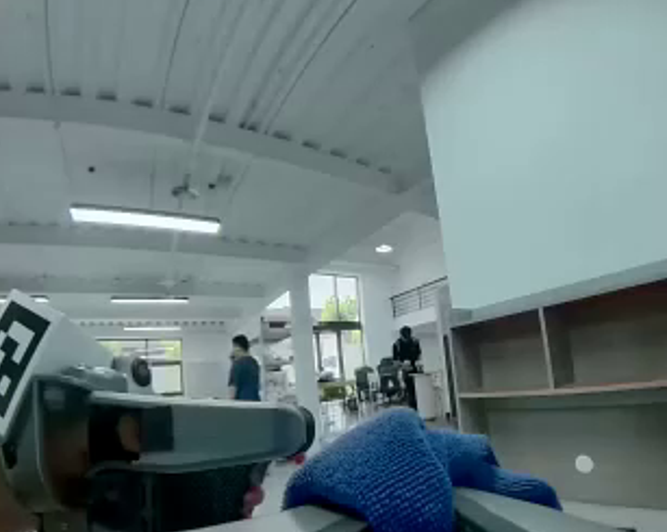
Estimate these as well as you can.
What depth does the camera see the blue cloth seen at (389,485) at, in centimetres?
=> ~8 centimetres
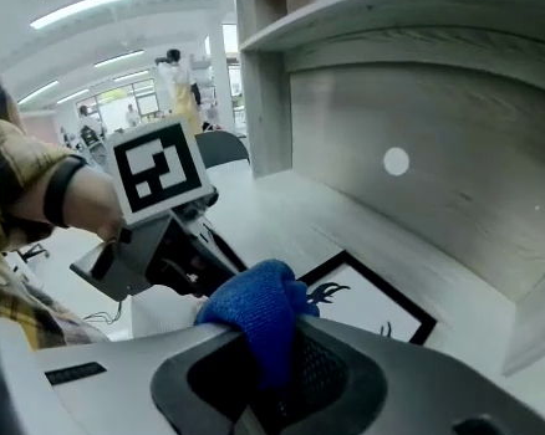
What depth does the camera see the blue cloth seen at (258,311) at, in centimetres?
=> ~8 centimetres
